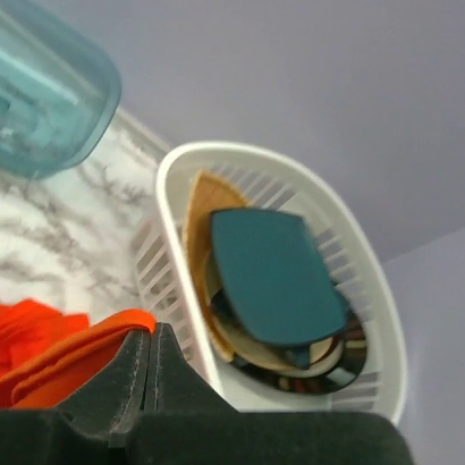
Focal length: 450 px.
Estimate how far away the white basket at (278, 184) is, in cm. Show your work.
Actual size ≈ 35.1 cm
Edges: (135, 267), (388, 289)
Apparent size = sqrt((388 - 135)^2 + (289 - 267)^2) = 254 px
Distance from the camera = focal length * actual size / apparent size = 450 * 35.1 / 254 = 62.2 cm
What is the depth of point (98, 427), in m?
0.069
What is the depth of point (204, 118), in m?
0.688
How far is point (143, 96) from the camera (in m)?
0.703
